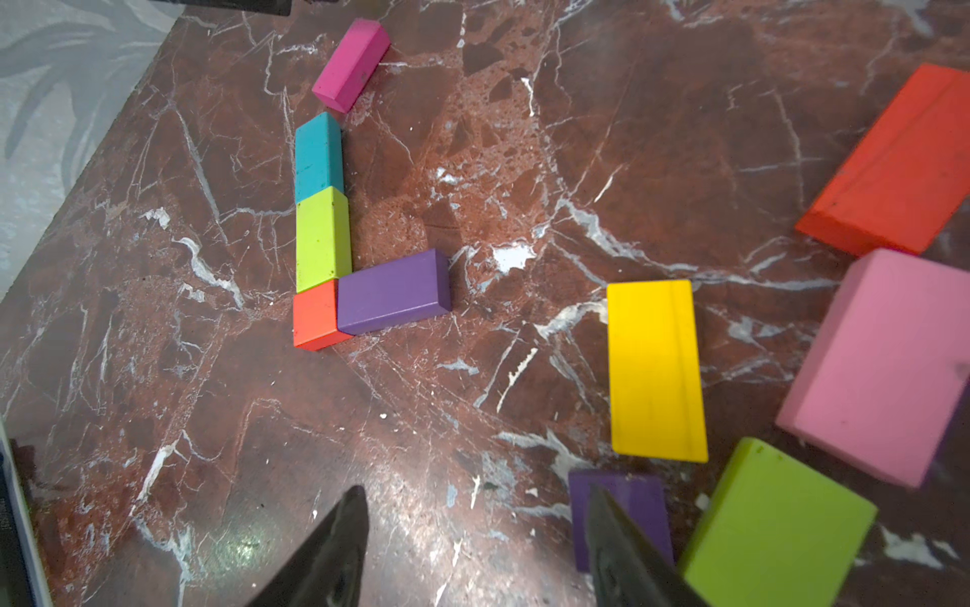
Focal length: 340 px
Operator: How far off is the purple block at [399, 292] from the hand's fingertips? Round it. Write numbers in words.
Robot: Ten centimetres
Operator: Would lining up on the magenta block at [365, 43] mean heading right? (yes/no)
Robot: No
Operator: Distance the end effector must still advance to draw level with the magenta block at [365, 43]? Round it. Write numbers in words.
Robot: Twenty-two centimetres
